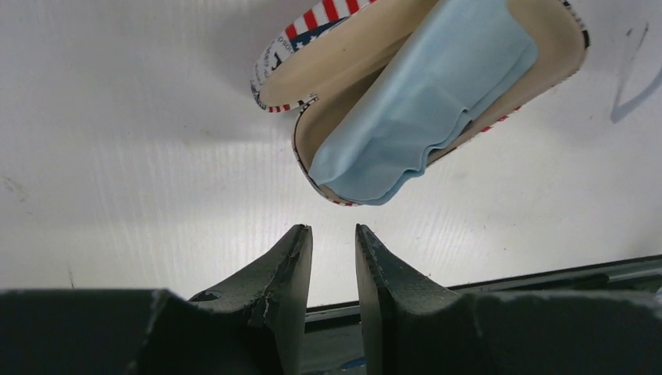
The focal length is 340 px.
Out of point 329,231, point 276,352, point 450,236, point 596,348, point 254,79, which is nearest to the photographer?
point 596,348

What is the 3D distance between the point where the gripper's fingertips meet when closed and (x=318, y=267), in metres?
0.10

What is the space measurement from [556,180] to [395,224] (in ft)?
0.52

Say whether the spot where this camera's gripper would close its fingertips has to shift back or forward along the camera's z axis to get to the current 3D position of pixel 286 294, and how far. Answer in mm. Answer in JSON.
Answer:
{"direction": "back", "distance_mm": 66}

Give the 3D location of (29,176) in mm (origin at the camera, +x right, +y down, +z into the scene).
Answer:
(-141, -10, 149)

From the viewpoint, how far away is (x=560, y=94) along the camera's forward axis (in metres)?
0.24

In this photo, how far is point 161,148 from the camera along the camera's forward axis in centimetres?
16.3

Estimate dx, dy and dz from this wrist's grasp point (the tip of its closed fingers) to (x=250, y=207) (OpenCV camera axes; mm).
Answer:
(-53, -12, 50)

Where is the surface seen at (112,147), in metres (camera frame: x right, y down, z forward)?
(-0.108, -0.023, 0.155)

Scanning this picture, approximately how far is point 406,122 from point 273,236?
109 mm

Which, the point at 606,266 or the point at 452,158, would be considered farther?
the point at 606,266

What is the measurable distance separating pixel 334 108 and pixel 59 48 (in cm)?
11.7

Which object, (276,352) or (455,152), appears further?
(455,152)

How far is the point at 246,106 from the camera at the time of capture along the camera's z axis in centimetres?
16.8

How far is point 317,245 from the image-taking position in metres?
0.23

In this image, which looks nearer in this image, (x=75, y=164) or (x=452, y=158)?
(x=75, y=164)

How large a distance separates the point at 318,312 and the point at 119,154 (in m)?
0.19

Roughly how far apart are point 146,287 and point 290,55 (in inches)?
6.70

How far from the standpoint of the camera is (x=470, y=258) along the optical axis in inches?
12.34

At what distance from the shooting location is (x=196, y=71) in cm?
15.1

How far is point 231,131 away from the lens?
0.563 ft

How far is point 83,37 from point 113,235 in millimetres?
99

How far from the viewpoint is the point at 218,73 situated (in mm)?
155

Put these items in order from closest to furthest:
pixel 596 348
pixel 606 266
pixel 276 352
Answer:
pixel 596 348 < pixel 276 352 < pixel 606 266

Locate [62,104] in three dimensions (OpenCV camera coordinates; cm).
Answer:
(-11.9, -3.9, 13.9)

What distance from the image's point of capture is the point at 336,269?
0.26 meters

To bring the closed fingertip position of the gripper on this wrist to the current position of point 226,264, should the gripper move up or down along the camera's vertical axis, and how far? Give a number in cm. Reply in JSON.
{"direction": "down", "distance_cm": 2.5}
